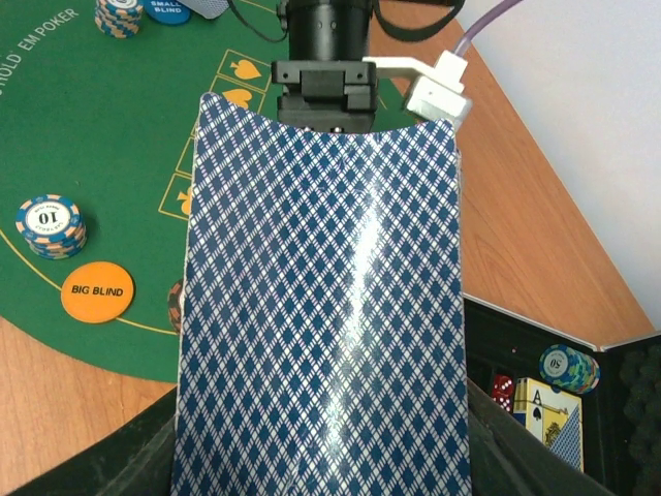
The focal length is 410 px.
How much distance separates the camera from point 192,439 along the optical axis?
6.5 cm

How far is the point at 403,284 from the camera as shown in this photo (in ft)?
0.257

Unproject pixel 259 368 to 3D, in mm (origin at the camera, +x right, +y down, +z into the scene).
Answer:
(-12, 22, 71)

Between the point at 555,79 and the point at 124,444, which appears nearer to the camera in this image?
the point at 124,444

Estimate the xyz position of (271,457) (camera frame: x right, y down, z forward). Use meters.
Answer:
(-0.010, 0.036, 0.069)

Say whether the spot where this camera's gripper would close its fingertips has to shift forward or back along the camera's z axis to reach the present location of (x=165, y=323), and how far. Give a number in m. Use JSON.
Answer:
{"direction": "forward", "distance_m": 0.219}

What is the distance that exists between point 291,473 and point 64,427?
0.276m

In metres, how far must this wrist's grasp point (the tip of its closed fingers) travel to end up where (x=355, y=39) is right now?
0.239

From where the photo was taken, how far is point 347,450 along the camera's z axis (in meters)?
0.071

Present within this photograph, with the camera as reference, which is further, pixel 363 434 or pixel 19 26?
pixel 19 26

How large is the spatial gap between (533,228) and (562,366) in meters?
0.185

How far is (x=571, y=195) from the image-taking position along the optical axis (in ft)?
1.882

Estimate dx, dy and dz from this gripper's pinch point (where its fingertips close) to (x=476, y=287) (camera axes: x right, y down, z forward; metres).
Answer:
(0.157, 0.013, 0.341)

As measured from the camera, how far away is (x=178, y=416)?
0.066 meters

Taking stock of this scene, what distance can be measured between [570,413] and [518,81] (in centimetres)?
47.1

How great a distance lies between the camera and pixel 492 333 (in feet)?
1.317

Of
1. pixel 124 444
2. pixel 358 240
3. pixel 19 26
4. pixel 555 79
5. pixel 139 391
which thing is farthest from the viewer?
pixel 555 79

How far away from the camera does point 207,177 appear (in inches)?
3.04

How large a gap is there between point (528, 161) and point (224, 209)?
0.580m

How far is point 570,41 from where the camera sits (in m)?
0.529

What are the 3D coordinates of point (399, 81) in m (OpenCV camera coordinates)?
(0.092, -0.221, 0.539)

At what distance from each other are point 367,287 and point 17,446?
11.79 inches

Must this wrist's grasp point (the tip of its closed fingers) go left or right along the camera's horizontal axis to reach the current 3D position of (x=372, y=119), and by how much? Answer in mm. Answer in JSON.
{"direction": "right", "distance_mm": 27}

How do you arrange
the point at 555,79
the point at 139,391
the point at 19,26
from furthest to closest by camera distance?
the point at 555,79 > the point at 19,26 > the point at 139,391

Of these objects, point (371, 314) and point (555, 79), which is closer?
point (371, 314)

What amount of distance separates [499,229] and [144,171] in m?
0.394

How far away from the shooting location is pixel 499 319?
0.402 m
